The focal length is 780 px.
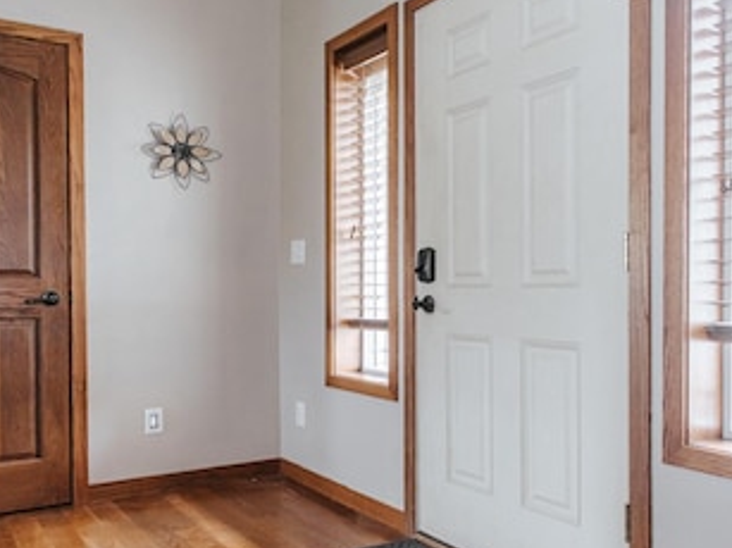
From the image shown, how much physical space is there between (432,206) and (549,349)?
2.51 feet

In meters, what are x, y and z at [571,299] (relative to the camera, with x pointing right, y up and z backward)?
(0.59, -0.07, -2.22)

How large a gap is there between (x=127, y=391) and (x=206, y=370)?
0.38 m

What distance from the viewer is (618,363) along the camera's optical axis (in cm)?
206

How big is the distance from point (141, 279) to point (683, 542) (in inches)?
101

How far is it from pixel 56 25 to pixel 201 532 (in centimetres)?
221

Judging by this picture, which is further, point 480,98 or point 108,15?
point 108,15

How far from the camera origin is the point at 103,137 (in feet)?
11.4

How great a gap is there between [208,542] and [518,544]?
1.16 metres

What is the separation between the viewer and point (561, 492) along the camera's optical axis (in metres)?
2.23

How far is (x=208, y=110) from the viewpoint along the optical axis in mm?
3765

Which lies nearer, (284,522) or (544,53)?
(544,53)

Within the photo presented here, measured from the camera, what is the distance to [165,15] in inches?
144

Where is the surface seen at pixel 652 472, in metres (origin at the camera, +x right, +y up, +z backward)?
(0.73, -0.51, -1.94)

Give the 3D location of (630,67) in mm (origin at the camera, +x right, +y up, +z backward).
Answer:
(687, 531, -2021)

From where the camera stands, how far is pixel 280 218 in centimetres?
393

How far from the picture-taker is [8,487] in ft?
10.6

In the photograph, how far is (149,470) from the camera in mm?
3540

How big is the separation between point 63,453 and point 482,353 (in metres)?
1.93

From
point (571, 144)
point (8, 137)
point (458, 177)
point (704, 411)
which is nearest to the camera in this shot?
point (704, 411)

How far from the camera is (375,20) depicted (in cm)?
317

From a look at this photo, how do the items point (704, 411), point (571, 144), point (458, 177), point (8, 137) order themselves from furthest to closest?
point (8, 137), point (458, 177), point (571, 144), point (704, 411)

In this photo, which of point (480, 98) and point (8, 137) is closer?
point (480, 98)
